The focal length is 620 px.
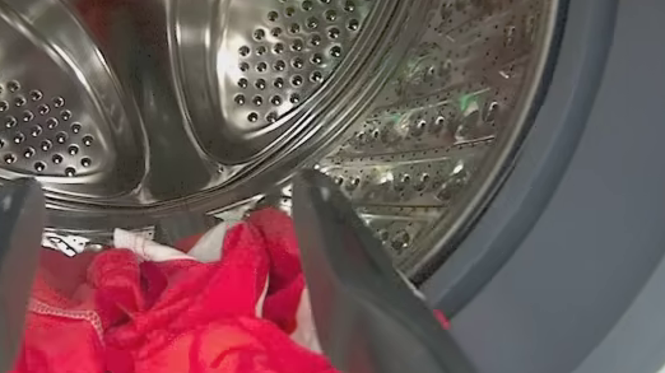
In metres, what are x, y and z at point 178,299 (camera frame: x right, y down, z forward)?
(-0.052, 0.040, 0.212)

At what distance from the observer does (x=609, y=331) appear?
176 millimetres

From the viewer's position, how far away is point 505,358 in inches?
7.79

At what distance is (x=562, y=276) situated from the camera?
189 millimetres

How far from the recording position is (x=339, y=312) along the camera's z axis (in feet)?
0.282

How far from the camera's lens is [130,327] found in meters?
0.204

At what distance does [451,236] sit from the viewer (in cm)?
23.0

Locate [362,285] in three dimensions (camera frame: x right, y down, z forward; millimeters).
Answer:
(3, 12, 82)

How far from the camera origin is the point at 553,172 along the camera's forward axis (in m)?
0.197

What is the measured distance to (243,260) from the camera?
0.730 feet

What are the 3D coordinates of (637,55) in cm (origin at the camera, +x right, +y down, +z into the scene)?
(7.3, -3.2, 16.7)

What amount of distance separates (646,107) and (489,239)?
64mm

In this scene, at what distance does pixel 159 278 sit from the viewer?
23.2 cm

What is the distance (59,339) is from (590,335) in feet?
0.515
